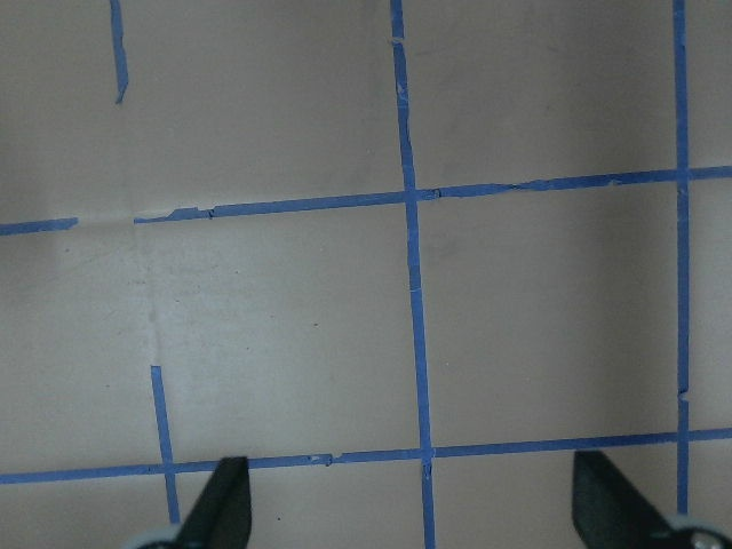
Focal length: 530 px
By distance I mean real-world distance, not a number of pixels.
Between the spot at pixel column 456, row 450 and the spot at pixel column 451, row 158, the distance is 0.27 metres.
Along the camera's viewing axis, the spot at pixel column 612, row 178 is 0.47 metres out.
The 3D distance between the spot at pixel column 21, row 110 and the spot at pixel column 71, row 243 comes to 0.12 metres.
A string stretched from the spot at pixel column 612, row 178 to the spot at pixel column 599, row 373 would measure 0.18 metres.
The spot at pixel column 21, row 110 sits 0.47 metres from the camera.
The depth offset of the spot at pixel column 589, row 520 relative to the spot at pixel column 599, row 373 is -0.35 metres.
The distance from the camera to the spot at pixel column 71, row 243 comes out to 0.49 metres.
